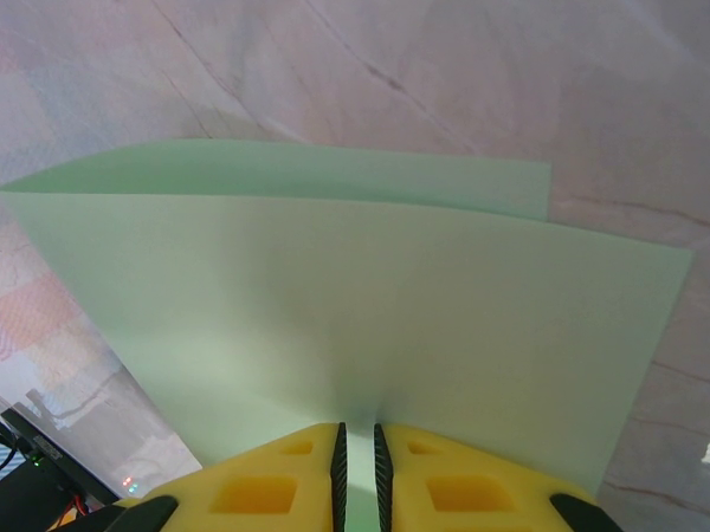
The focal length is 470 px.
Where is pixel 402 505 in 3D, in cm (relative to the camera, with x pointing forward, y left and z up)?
(6.0, -0.6, -3.2)

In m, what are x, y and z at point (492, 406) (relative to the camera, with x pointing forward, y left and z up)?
(0.068, -0.020, -0.021)

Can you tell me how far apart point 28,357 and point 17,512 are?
21.9 cm

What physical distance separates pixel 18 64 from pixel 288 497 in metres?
0.103

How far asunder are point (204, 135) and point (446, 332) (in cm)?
5.0

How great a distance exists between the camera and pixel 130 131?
0.087 meters

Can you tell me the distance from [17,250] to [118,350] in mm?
91

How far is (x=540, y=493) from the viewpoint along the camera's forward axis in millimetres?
62

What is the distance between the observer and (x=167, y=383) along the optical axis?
0.114m

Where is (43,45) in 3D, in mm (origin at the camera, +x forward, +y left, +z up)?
(89, 60, 42)

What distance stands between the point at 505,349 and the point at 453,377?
11 millimetres

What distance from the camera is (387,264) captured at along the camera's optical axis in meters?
0.064

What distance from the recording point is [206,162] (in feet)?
0.247

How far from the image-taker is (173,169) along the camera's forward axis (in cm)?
8.0

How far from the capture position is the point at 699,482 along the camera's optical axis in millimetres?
57

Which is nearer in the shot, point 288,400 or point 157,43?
point 157,43

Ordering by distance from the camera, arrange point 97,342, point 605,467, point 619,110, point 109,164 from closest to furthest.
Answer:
point 619,110, point 605,467, point 109,164, point 97,342

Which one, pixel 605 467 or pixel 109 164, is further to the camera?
pixel 109 164

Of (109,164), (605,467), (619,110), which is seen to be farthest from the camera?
(109,164)

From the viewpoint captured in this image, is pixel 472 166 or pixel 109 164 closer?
pixel 472 166

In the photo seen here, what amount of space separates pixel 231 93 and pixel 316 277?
3.0 cm

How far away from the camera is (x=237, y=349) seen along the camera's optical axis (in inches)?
3.62

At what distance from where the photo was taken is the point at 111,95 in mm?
85
